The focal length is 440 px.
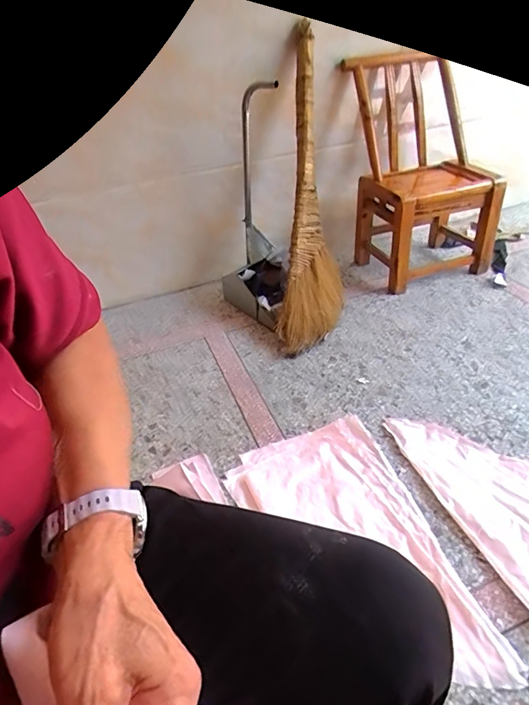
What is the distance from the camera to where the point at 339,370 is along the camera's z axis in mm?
1187

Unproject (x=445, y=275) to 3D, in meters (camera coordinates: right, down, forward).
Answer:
(0.609, -0.260, 1.482)

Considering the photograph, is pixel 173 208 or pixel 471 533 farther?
pixel 173 208

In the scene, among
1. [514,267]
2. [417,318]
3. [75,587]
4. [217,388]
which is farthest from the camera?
[514,267]

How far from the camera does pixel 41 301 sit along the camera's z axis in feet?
0.98

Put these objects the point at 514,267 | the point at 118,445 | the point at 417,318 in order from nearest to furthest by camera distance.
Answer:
the point at 118,445 → the point at 417,318 → the point at 514,267

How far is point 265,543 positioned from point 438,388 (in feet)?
2.85

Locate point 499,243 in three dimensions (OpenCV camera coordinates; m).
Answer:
(0.883, -0.409, 1.653)

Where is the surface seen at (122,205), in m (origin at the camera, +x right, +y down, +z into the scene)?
(-0.463, -0.477, 1.431)

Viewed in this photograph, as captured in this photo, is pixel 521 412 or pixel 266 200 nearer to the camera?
pixel 521 412

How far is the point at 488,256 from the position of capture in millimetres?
1493

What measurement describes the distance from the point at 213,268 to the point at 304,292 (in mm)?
389

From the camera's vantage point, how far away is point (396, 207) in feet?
4.32

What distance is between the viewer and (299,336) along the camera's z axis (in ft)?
4.11

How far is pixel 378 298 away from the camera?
4.661ft

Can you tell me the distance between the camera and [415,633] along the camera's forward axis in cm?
30.6

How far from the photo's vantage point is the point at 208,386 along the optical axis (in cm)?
118.2

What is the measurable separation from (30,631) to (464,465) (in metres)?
0.87

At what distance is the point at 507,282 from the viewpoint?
1450mm

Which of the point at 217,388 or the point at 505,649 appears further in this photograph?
the point at 217,388

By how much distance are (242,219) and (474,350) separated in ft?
2.58

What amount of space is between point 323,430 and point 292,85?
3.285ft

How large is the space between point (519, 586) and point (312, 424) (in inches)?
19.44
